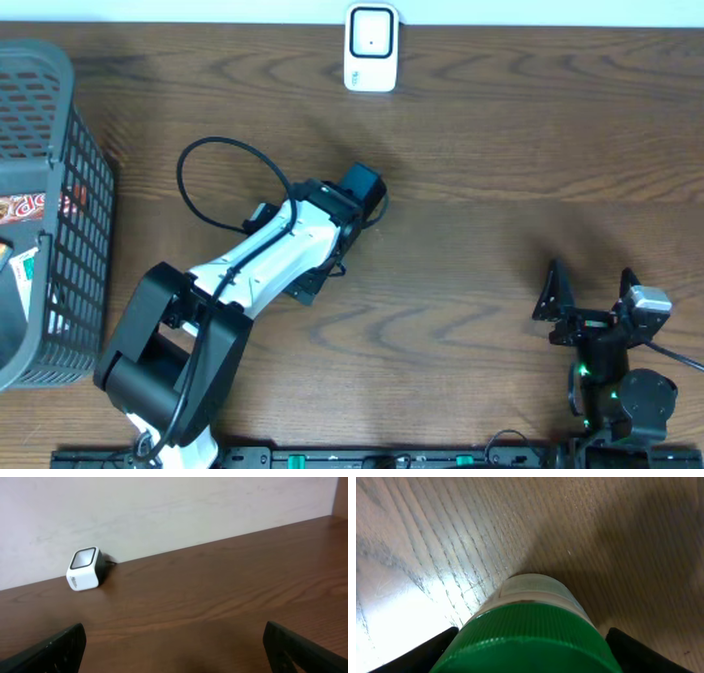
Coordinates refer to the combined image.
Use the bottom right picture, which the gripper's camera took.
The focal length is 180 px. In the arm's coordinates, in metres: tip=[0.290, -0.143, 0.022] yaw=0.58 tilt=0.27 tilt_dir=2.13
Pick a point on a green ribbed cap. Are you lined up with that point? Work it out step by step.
Green ribbed cap: at (530, 641)
Where the gripper would land: (529, 612)
Offset right in the picture ≈ -0.001 m
Offset up in the picture ≈ 0.021 m (as if seen from straight overhead; perspective puts the point's pixel below the landing spot)
Picture right, in the arm's axes = (cos(yaw), sin(yaw)) = (cos(0.58), sin(0.58)) = (0.836, 0.548)
Picture up, in the arm's axes = (-sin(yaw), cos(yaw)) = (-0.548, 0.836)
Move = offset right × picture right + offset up × picture up = -0.001 × (0.836, 0.548) + 0.021 × (-0.548, 0.836) = (-0.012, 0.017) m
Target = tip + move = (0.290, -0.143) + (-0.012, 0.017) = (0.278, -0.126) m
Length of the move = √((-0.012)² + 0.017²) = 0.021 m
Lined up (within 0.02 m)? 0.021 ≥ 0.02, so no
